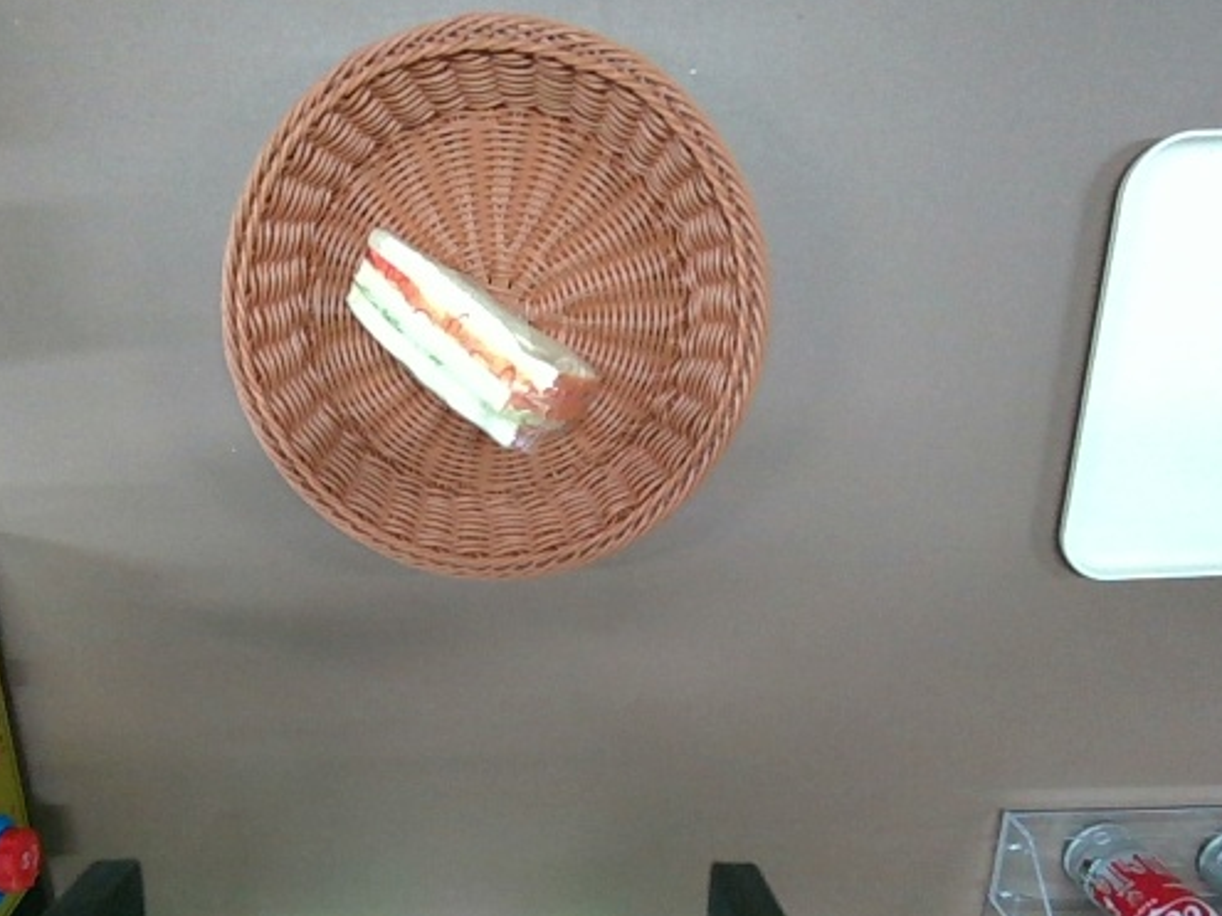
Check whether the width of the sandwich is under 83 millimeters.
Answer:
Yes
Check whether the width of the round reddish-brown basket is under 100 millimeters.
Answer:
No
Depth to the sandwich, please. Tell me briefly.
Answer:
Maybe 473 millimeters.
